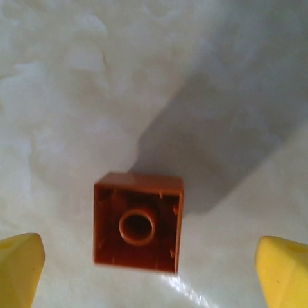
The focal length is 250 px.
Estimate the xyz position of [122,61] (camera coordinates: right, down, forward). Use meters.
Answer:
(-0.013, -0.038, 0.105)

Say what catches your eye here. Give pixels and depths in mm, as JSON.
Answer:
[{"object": "orange-brown lego", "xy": [138, 221], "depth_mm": 97}]

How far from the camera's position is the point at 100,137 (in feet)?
0.361

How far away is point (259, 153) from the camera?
105 millimetres

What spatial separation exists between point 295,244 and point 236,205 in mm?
28

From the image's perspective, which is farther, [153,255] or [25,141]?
[25,141]

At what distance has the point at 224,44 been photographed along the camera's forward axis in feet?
0.328

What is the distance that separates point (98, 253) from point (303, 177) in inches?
3.43

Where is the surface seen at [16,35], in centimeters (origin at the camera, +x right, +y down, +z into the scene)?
(-6.0, -5.2, 10.7)

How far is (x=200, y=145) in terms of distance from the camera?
106mm

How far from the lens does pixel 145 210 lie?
0.297 ft

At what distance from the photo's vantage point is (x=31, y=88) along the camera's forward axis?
110 mm

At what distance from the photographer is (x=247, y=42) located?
99 mm

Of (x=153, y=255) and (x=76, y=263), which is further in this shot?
(x=76, y=263)

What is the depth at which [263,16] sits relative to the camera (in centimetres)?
9.7

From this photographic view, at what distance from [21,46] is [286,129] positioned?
117 millimetres

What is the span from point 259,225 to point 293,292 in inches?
1.49
